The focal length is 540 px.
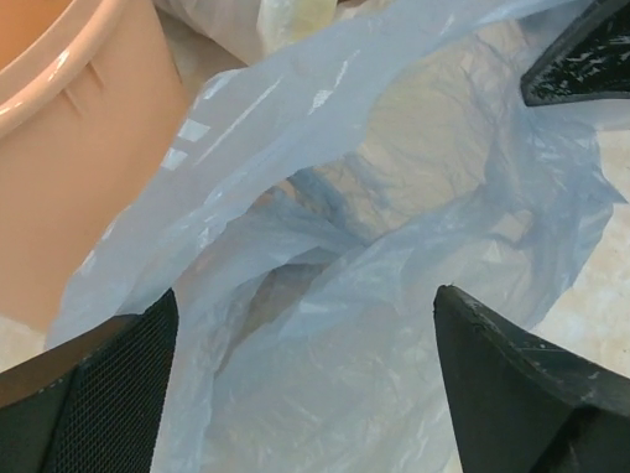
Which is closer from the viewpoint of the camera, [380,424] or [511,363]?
[511,363]

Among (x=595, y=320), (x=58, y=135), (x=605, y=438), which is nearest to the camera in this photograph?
(x=605, y=438)

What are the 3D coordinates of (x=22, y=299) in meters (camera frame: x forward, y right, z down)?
(0.323, -0.179, 0.038)

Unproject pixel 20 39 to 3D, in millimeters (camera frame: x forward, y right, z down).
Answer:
(400, -225, -151)

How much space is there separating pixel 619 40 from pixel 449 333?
0.114 metres

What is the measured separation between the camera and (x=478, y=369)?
0.113 meters

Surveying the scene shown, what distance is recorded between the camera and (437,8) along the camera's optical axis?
0.503 ft

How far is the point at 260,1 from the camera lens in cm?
35.4

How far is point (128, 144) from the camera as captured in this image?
279 millimetres

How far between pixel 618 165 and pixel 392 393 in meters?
0.266

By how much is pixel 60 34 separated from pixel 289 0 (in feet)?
0.599

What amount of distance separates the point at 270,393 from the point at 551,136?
24.3 centimetres

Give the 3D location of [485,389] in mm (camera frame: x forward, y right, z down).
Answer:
(108, 34, 31)

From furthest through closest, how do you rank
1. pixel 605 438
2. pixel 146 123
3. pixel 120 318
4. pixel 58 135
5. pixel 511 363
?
pixel 146 123 > pixel 58 135 > pixel 120 318 > pixel 511 363 > pixel 605 438

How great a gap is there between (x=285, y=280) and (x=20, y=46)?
0.274 meters

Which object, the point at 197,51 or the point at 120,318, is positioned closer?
the point at 120,318

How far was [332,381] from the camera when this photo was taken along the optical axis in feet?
1.191

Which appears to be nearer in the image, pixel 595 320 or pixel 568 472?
pixel 568 472

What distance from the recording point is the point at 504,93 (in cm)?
21.9

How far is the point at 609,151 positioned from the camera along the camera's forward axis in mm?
444

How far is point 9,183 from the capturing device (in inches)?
9.10

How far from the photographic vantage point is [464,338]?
0.404 feet
